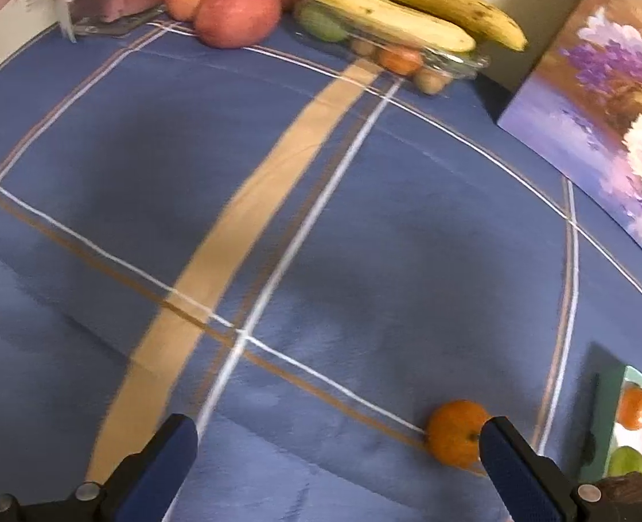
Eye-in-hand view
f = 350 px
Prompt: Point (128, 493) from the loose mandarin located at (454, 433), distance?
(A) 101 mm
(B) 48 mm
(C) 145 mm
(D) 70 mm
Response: (C)

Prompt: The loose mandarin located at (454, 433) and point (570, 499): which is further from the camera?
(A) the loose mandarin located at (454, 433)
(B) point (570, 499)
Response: (A)

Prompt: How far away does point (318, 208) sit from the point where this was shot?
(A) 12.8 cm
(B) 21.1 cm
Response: (B)

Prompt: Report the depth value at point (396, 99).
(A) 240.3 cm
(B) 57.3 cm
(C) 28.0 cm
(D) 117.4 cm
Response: (C)

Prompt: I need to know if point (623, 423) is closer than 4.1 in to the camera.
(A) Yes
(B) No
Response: (B)

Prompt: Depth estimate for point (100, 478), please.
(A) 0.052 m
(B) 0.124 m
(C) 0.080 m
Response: (B)

